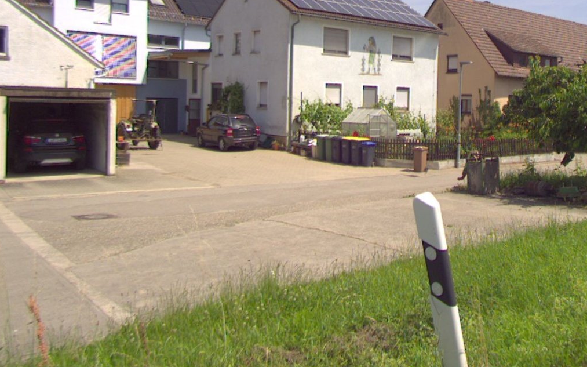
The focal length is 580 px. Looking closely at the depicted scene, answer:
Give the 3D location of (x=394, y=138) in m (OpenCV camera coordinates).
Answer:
(4.82, -2.04, 26.93)

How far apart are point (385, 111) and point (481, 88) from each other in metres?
10.0

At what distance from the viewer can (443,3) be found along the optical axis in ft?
130

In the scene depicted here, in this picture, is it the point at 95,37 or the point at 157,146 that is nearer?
the point at 157,146

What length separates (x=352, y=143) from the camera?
76.0 ft

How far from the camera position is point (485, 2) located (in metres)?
42.3

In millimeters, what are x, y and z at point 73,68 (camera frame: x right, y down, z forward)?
(-8211, -4236, 22734)

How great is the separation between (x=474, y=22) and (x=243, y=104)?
18.8m

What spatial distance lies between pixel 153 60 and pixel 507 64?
23.2 meters

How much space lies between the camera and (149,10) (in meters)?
36.5

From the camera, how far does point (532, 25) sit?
144ft

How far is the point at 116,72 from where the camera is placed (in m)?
35.3

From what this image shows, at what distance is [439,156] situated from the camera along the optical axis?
72.2 feet

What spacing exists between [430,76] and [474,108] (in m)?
6.77

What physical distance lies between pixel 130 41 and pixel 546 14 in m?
34.6

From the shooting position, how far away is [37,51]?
2200 centimetres

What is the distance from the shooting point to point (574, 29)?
1885 inches

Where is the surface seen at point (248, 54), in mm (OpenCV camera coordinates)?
(-2368, -6649, 30870)

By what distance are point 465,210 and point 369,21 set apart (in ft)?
64.6

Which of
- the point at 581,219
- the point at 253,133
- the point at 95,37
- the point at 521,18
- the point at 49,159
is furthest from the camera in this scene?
the point at 521,18

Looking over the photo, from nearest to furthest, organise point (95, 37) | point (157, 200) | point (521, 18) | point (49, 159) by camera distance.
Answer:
point (157, 200) → point (49, 159) → point (95, 37) → point (521, 18)

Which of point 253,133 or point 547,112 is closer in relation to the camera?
point 547,112

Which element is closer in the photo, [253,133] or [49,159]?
[49,159]
